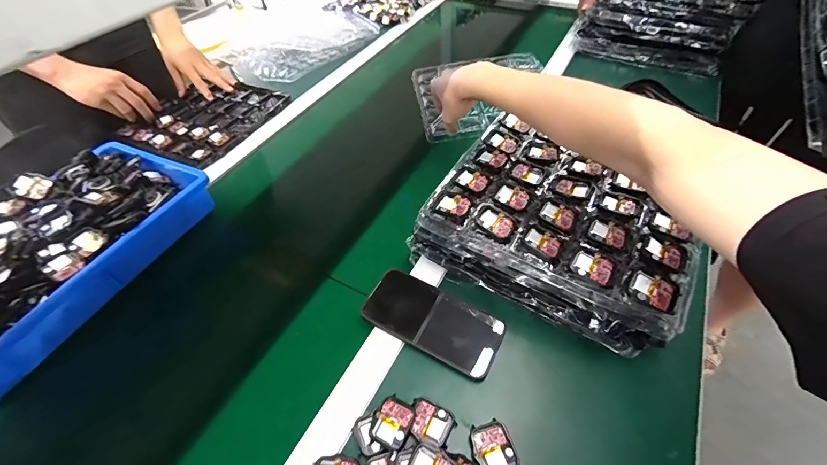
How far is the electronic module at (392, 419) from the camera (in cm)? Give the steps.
Edge pixels: (403, 401), (381, 445)
True span ≈ 4.8 cm
Span in the image = √((403 − 381)² + (445 − 401)²) = 49 px
Focal length ≈ 360 px
Distance from the camera = focal length × true span / span in the image = 360 × 4.8 / 49 = 35.3 cm
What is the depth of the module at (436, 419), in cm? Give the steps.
Edge pixels: (413, 403), (455, 425)
True span ≈ 4.8 cm
Span in the image = √((455 − 413)² + (425 − 403)²) = 47 px
Distance from the camera = focal length × true span / span in the image = 360 × 4.8 / 47 = 36.8 cm
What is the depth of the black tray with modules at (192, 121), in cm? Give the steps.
Edge pixels: (115, 137), (291, 100)
True span ≈ 38.0 cm
Span in the image = √((291 − 115)² + (137 − 100)²) = 180 px
Distance from the camera = focal length × true span / span in the image = 360 × 38.0 / 180 = 76.0 cm
